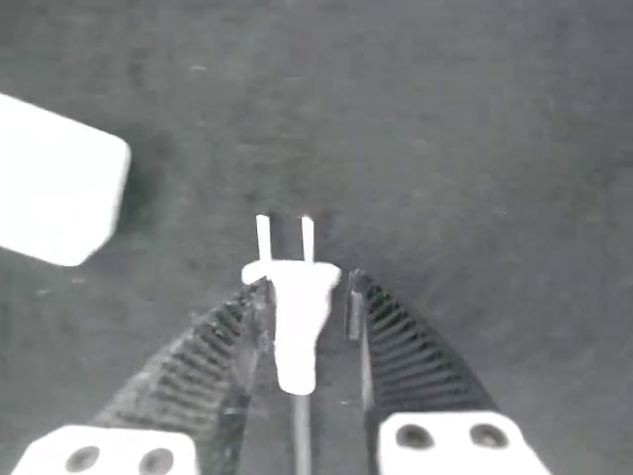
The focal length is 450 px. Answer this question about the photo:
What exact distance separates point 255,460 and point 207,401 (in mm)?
78

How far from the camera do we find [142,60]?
0.106 m

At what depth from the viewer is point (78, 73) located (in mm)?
106

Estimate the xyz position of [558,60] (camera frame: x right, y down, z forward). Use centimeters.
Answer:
(6.0, -4.1, 10.9)

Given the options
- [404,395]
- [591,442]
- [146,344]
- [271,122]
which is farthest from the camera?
[591,442]

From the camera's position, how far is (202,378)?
0.292 feet

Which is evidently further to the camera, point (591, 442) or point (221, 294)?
point (591, 442)

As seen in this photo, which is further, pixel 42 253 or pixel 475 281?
pixel 475 281

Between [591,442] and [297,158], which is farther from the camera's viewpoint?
[591,442]

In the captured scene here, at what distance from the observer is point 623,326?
0.137 meters

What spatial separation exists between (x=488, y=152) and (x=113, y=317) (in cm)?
11.2

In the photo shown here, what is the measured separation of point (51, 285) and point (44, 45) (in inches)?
2.47

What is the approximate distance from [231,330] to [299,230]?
0.110 feet

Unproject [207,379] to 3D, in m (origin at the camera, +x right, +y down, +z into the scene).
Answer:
(-0.020, 0.029, 0.089)

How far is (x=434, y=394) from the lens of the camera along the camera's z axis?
8.6cm

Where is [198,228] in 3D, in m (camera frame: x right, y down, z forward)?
(-0.030, -0.001, 0.121)

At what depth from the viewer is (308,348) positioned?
122 mm

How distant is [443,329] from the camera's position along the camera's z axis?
0.134 m

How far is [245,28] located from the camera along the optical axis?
104 mm

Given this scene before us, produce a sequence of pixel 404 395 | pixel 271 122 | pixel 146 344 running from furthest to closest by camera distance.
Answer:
pixel 146 344
pixel 271 122
pixel 404 395

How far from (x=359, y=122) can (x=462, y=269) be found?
0.169ft

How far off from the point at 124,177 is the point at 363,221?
63mm

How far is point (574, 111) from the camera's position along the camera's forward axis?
4.47 inches
